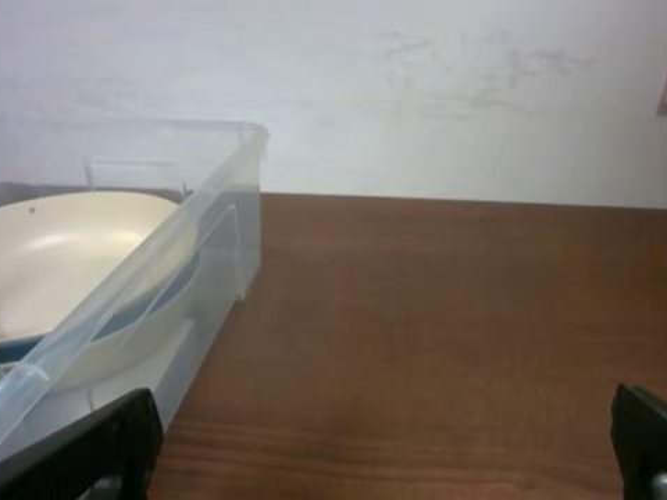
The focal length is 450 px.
Tell me the gap between the fingertips and the round cream shallow bowl at 28,254. (Unit: m) 0.412 metres
